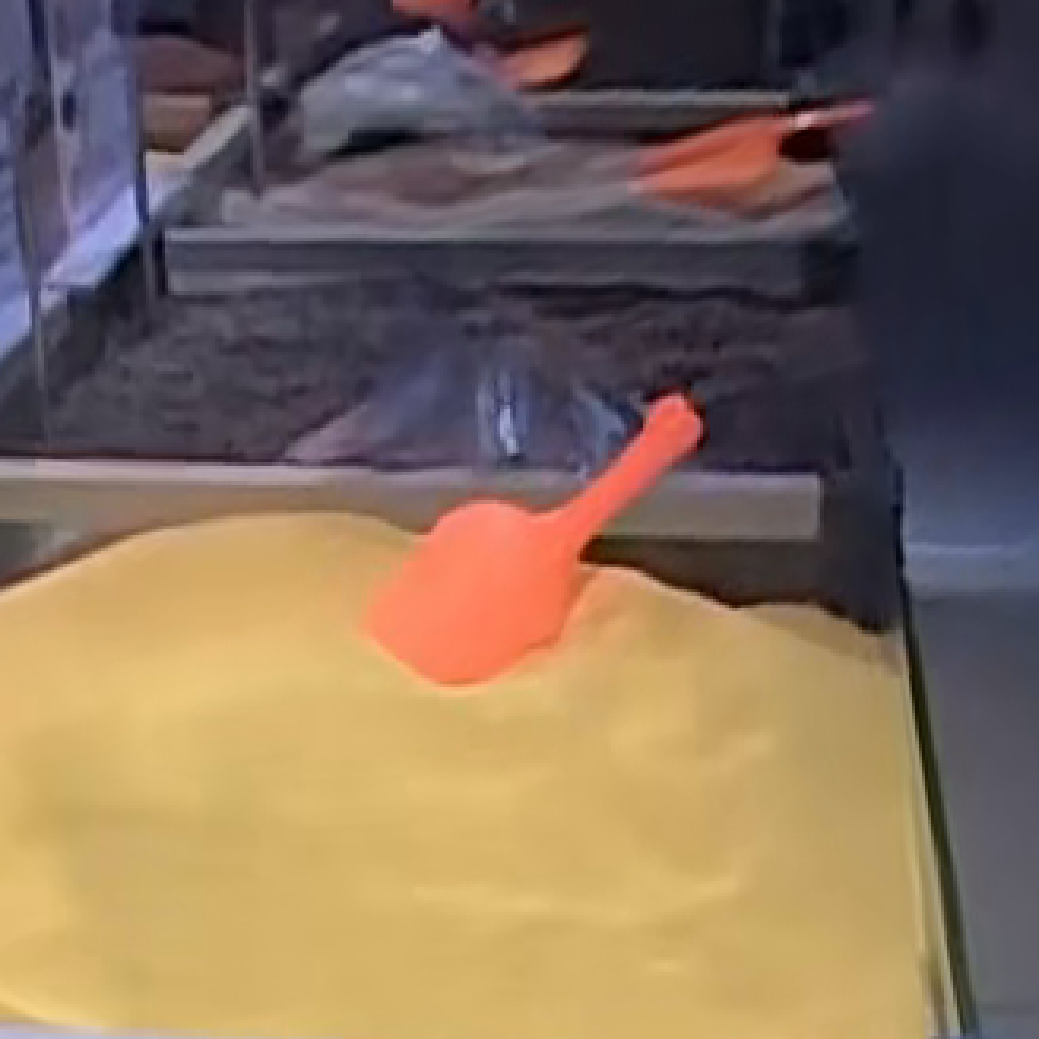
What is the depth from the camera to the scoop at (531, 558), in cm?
143.5
